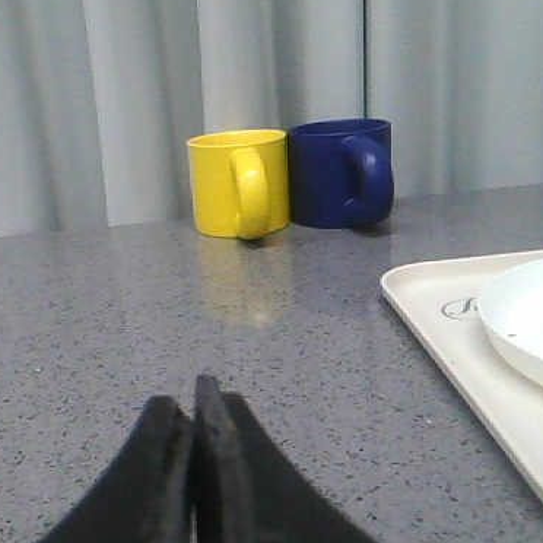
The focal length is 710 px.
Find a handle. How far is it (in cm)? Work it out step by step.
Location: (245, 161)
Edge pixels: (247, 147), (254, 238)
Span in pixels = sqrt((254 - 247)^2 + (238 - 147)^2) = 91 px
Actual span ≈ 7.4 cm
Depth = focal length * actual span / span in pixels = 710 * 7.4 / 91 = 57.7 cm
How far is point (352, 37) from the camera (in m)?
0.650
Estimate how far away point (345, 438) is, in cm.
30.5
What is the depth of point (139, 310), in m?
0.476
